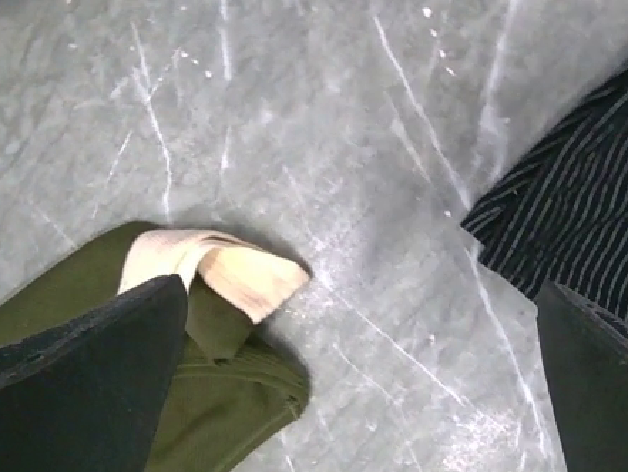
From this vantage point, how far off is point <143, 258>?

0.307 m.

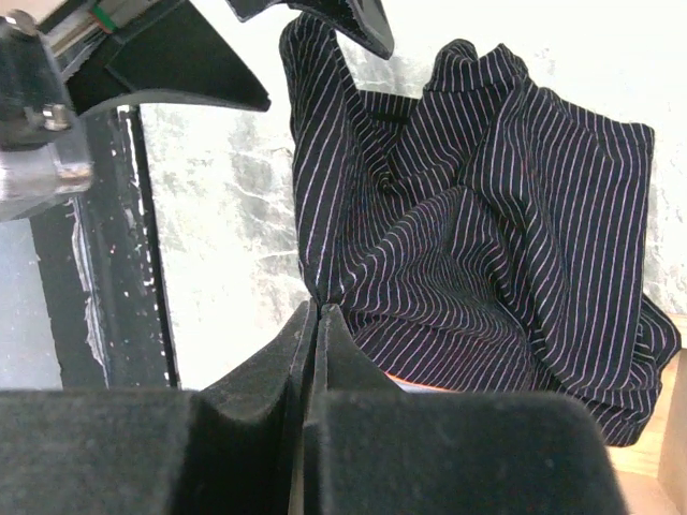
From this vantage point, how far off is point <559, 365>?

0.258 m.

